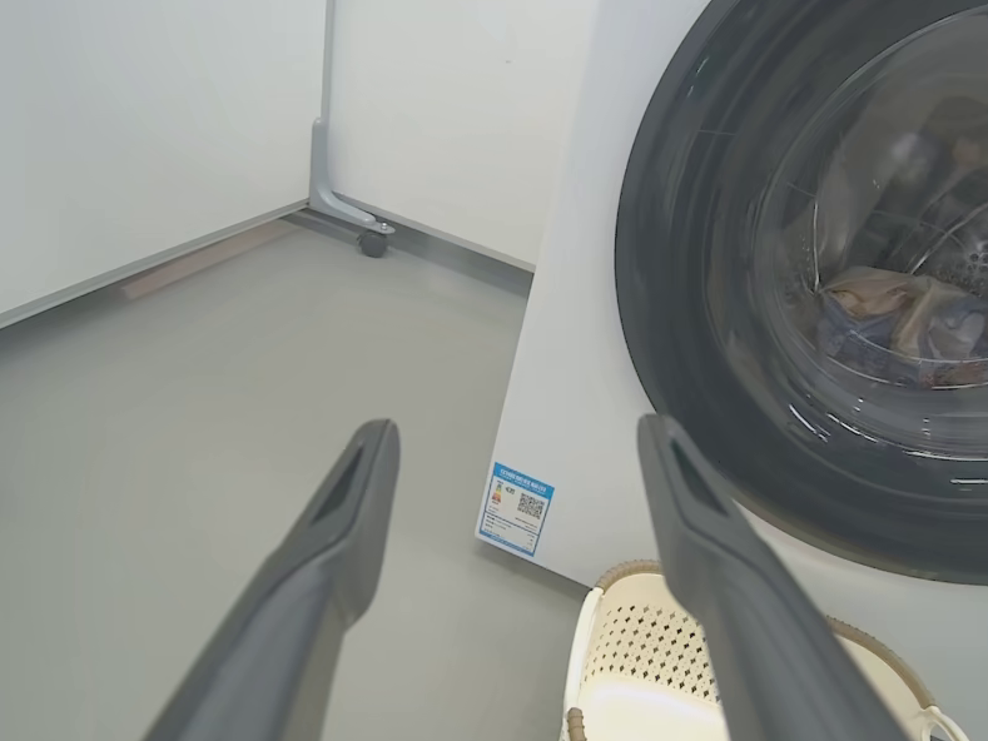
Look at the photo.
the small blue label grasp width: 58 millimeters
